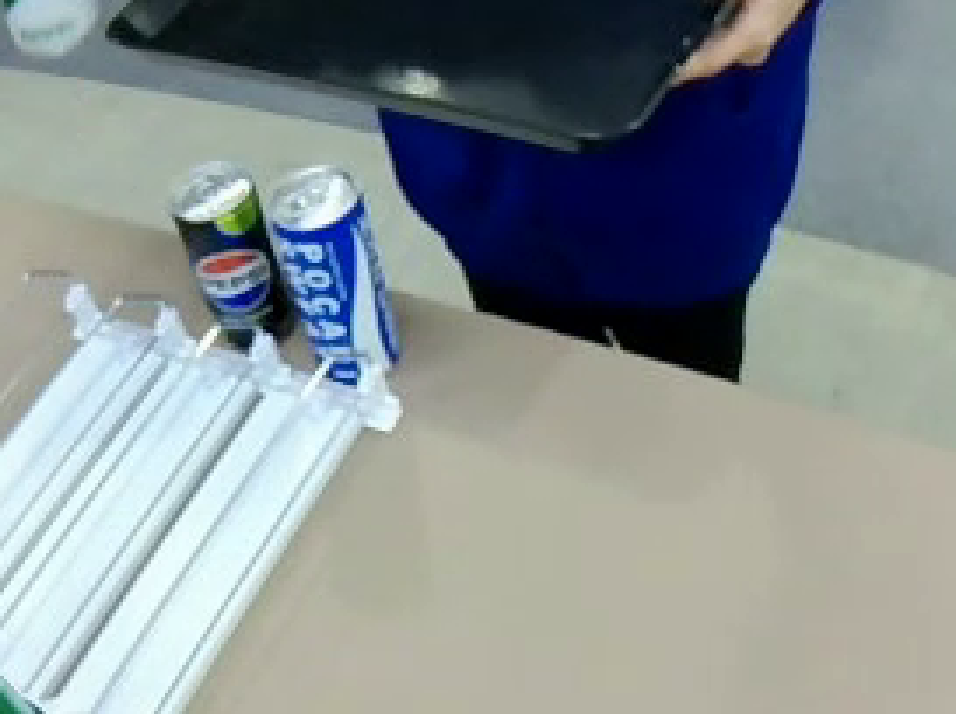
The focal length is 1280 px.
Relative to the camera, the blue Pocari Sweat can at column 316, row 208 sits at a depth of 67.5cm.
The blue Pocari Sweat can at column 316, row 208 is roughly 5.3cm across.
